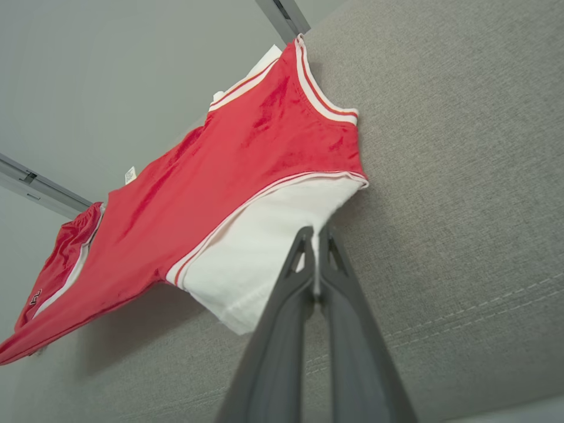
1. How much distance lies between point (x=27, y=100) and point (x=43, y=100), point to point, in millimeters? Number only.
46
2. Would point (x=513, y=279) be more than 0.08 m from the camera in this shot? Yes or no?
yes
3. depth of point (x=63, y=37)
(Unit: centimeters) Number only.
78
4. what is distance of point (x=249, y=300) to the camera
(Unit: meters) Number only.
0.14
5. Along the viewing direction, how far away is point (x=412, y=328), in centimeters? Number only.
17
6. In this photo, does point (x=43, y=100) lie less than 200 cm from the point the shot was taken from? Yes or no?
yes
